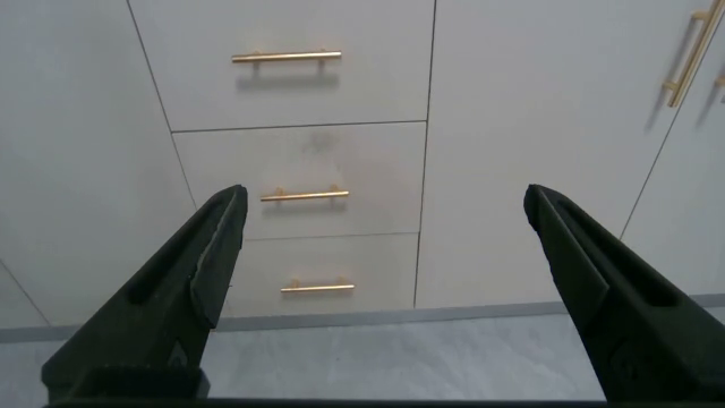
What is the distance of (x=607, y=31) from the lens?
1.719ft

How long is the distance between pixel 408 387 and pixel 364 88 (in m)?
0.65

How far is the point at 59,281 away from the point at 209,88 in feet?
1.89

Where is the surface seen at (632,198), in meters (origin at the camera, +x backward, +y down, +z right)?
(-0.703, -0.009, 0.527)

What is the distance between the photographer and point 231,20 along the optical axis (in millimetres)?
488

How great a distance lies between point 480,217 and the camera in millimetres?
705

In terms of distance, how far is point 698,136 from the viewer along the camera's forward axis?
0.63m

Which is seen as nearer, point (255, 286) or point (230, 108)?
point (230, 108)

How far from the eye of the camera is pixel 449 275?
0.79 metres

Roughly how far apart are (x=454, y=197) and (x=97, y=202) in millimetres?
639

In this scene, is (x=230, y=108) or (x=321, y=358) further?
(x=321, y=358)

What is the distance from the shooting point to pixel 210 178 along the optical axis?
623 mm

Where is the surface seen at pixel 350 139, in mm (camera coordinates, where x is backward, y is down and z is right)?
(-596, -103, -15)

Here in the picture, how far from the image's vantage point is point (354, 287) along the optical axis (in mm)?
778

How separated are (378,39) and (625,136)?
18.08 inches

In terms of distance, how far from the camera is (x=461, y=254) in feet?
2.49

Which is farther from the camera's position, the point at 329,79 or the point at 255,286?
the point at 255,286

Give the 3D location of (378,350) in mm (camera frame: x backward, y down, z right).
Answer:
(-869, 348, 45)

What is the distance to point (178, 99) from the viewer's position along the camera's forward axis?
1.779 ft

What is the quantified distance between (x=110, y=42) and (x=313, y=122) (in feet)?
0.96

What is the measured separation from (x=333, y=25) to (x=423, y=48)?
13.0cm
